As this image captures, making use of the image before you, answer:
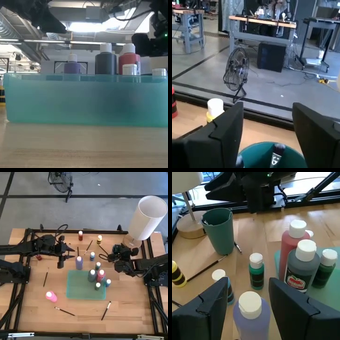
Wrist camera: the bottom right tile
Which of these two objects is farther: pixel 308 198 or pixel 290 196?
pixel 290 196

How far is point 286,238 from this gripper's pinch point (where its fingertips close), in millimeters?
194

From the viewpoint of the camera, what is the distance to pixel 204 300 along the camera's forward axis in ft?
0.22

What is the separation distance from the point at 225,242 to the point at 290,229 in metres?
0.20

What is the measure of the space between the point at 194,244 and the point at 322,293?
409 mm

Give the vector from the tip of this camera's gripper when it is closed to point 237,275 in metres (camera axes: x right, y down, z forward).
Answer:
(-0.046, 0.032, 0.296)

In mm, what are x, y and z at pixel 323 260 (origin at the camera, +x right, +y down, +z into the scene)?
(129, 8, 312)

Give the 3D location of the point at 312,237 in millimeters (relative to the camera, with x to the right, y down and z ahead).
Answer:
(170, -58, 495)

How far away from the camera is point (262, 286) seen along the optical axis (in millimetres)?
371

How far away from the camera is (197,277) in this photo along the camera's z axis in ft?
1.32

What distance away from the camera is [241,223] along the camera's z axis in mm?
570

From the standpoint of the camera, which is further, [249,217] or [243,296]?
[249,217]

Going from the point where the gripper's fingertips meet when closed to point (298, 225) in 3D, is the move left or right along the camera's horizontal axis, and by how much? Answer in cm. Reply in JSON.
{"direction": "right", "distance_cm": 7.6}

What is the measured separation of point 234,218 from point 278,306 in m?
0.55

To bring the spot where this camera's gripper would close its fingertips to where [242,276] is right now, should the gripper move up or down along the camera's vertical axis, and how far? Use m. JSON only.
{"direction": "down", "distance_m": 0.034}

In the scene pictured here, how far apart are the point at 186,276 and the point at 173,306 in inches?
3.52

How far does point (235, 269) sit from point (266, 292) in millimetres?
107

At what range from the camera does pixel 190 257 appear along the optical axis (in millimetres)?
458

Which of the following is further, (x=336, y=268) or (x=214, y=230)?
(x=336, y=268)

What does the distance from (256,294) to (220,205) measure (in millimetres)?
553

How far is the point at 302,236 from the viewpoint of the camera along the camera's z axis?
279 mm

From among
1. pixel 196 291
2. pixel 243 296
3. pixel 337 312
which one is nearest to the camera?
pixel 337 312

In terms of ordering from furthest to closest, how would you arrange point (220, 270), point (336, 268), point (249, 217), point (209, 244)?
1. point (249, 217)
2. point (209, 244)
3. point (336, 268)
4. point (220, 270)

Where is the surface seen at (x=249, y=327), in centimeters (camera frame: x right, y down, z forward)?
(-0.9, 8.5, 18.0)

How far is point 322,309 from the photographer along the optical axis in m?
0.07

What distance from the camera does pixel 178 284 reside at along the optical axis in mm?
372

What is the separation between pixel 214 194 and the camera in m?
0.31
